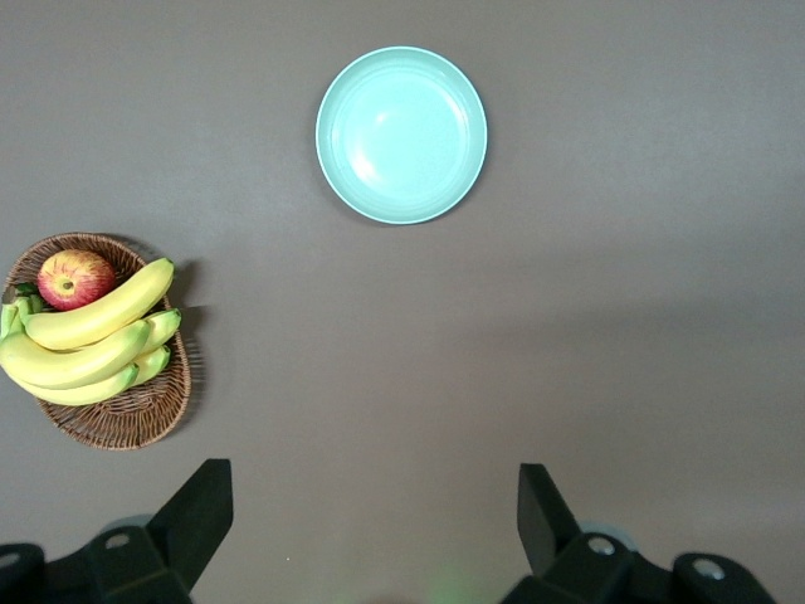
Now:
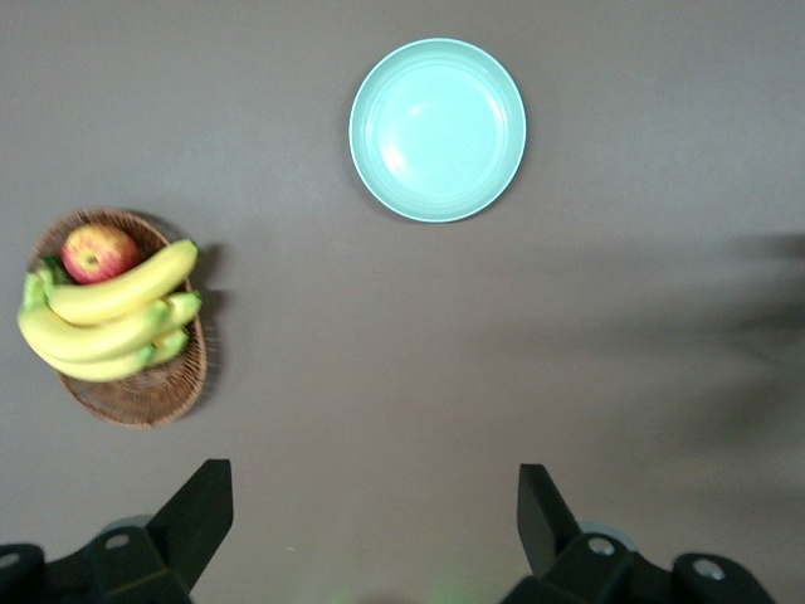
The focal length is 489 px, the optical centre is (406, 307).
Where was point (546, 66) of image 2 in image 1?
[501, 67]
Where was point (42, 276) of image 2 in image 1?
[18, 305]
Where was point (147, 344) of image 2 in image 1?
[130, 364]
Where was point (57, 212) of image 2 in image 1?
[28, 240]
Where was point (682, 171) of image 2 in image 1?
[638, 159]
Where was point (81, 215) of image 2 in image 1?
[53, 242]
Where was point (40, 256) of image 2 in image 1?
[15, 285]
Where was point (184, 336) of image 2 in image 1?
[166, 354]
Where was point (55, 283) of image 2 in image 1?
[32, 312]
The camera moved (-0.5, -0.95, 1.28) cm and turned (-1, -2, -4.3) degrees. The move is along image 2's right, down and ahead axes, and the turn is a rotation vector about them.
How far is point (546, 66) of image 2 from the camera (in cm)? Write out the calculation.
Same point in image 1: (501, 67)
Lens distortion: small
With the camera's turn undone = (501, 67) rotated by (1, 2, 4.3) degrees = (538, 63)
Parallax in x = 538 - 546 = -8 px, too small to triangulate
Depth: about 55.1 cm
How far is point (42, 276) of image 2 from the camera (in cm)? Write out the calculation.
Same point in image 1: (18, 305)
Lens distortion: small
With the camera's turn undone = (18, 305) rotated by (1, 2, 4.3) degrees = (46, 269)
Parallax in y = 269 - 276 = -7 px, too small to triangulate
Depth: about 55.9 cm
